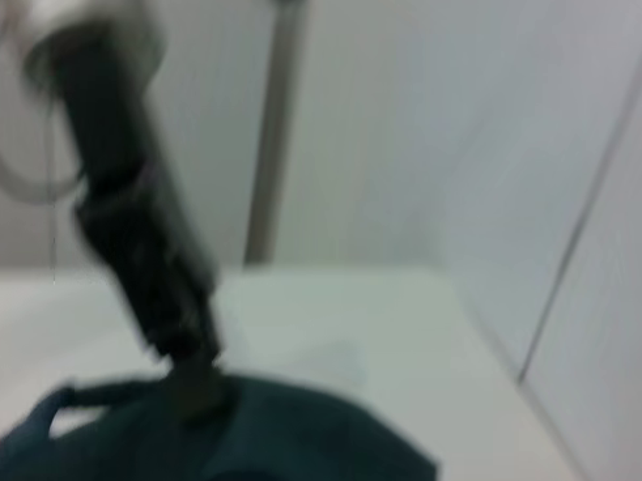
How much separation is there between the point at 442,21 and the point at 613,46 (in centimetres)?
21.9

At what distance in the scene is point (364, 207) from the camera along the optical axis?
890mm

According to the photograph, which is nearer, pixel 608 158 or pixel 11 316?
pixel 608 158

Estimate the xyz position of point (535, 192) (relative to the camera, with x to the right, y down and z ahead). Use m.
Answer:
(0.160, -0.035, 0.603)

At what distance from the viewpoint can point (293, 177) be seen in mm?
1106

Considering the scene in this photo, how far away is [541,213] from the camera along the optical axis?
598 millimetres

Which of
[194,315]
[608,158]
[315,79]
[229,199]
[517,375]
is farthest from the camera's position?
[229,199]

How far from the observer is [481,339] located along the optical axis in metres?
0.693

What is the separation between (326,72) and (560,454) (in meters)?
0.544

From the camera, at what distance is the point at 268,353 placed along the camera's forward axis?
2.180 feet

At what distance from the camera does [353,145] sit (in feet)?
2.971

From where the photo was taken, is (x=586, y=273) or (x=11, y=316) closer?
(x=586, y=273)

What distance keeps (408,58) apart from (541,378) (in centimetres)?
33.5

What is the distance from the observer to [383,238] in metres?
0.849

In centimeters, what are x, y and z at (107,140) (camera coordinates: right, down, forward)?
(-9.2, -4.3, 34.0)

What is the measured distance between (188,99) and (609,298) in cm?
87.0

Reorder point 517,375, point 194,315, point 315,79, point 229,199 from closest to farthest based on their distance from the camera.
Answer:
point 194,315 → point 517,375 → point 315,79 → point 229,199

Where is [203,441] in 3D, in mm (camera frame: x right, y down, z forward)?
(-44, 76, 295)

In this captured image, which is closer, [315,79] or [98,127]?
[98,127]

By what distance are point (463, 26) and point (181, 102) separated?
2.219 feet

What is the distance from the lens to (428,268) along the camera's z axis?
771 mm

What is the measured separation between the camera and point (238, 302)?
71.6cm

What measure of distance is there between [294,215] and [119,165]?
0.779m
